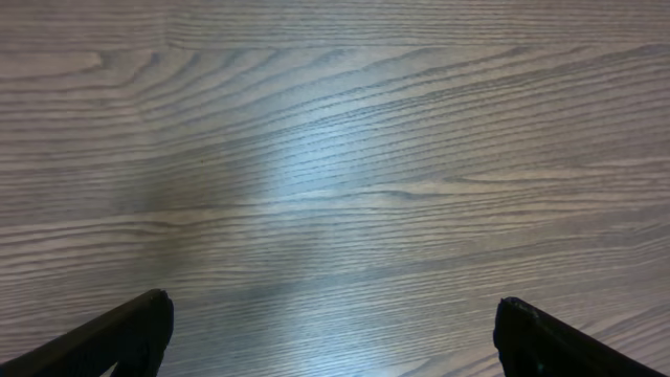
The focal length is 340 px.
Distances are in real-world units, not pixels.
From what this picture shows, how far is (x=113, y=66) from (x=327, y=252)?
219mm

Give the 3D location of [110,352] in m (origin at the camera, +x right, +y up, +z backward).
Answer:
(-0.048, -0.034, -0.071)

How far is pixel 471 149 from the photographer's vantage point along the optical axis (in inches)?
12.45

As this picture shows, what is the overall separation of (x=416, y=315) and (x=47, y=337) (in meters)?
0.291

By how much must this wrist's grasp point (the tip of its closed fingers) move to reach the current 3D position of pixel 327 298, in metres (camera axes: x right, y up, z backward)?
(-0.007, -0.060, -0.195)

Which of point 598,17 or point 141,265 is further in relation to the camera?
point 598,17

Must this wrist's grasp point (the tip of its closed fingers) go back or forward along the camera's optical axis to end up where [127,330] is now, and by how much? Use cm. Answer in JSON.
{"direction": "back", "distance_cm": 1.9}

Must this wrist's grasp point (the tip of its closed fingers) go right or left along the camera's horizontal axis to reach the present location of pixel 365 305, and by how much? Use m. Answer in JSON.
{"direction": "right", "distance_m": 0.027}

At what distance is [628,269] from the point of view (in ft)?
1.179

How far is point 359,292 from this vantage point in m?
0.296

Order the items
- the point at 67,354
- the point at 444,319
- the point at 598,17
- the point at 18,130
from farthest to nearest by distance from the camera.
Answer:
the point at 598,17
the point at 444,319
the point at 18,130
the point at 67,354

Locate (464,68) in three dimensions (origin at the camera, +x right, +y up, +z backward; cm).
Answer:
(11.9, 11.2, -31.3)

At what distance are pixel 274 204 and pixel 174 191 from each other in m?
0.078

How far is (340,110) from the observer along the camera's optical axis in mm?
289

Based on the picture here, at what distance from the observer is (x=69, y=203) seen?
248 mm

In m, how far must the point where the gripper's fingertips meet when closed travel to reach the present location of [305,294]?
0.200

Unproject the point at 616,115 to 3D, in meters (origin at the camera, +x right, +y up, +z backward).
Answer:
(0.292, 0.077, -0.351)

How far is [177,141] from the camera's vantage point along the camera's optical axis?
263 millimetres

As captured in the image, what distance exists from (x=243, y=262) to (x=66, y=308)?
0.130 m

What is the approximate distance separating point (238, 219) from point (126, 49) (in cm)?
15.3

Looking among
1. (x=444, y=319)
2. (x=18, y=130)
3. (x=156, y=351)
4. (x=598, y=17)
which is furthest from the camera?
(x=598, y=17)

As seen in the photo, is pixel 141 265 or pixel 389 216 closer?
pixel 141 265

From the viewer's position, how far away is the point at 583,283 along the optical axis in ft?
1.140

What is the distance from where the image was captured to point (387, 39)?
0.297 metres

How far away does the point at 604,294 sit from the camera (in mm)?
353

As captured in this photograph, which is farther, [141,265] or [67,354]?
[141,265]

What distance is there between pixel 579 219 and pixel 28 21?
50.2cm
